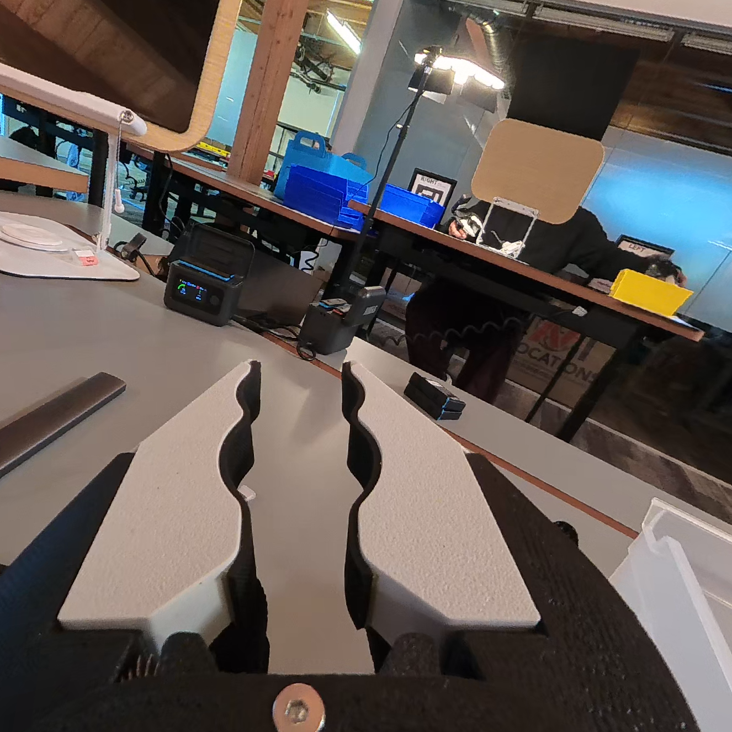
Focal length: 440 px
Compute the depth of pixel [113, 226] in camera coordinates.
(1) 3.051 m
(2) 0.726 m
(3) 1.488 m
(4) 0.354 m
2
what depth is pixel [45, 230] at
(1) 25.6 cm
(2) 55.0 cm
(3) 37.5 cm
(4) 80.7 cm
2
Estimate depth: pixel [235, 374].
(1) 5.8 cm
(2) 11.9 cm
2
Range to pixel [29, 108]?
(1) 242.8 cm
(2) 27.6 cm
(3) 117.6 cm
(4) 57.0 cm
1
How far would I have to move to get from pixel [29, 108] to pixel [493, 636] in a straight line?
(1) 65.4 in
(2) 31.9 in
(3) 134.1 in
3
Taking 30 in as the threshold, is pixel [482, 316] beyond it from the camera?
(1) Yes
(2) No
1
